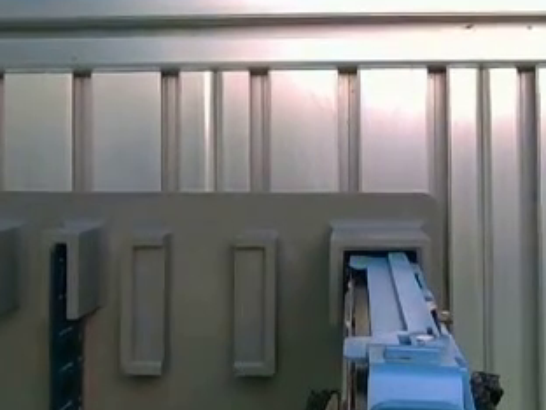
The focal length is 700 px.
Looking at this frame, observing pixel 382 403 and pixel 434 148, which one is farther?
pixel 434 148

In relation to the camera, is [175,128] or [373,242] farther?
[175,128]

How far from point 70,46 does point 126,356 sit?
137 millimetres

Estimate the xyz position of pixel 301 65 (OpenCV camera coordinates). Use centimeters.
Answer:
(1.3, -6.2, 30.6)

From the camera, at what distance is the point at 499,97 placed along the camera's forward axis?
0.973ft

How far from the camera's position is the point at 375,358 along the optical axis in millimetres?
146

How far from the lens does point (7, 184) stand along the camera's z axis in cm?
32.2

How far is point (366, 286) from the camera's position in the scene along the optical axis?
0.235 metres

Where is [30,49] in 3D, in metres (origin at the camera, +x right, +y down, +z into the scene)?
(-0.107, -0.069, 0.317)

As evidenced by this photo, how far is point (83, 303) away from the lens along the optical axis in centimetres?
29.7

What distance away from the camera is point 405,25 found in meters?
0.298

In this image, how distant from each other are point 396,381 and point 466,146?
18.6cm

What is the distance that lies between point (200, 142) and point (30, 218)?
8.0 cm

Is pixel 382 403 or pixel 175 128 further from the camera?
pixel 175 128

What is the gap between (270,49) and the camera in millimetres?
306

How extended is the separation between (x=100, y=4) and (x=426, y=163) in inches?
6.33

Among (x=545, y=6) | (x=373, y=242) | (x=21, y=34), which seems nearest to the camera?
(x=373, y=242)

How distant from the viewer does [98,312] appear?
31.5cm

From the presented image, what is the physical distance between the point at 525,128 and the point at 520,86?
1.9 centimetres

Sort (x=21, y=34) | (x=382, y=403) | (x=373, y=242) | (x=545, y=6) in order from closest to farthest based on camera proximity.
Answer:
1. (x=382, y=403)
2. (x=373, y=242)
3. (x=545, y=6)
4. (x=21, y=34)

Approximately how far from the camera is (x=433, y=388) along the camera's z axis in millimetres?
132

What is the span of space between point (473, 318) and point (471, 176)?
0.205ft

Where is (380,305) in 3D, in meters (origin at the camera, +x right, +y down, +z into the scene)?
(0.031, 0.029, 0.201)
